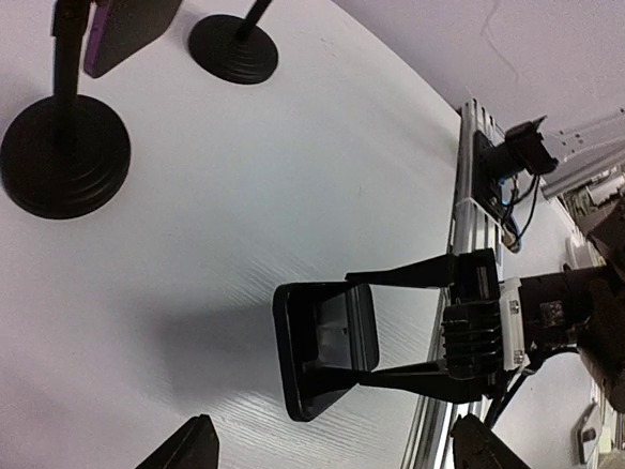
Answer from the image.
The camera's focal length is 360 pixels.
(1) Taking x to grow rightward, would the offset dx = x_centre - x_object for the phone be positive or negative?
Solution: positive
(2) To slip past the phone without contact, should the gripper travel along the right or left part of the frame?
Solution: right
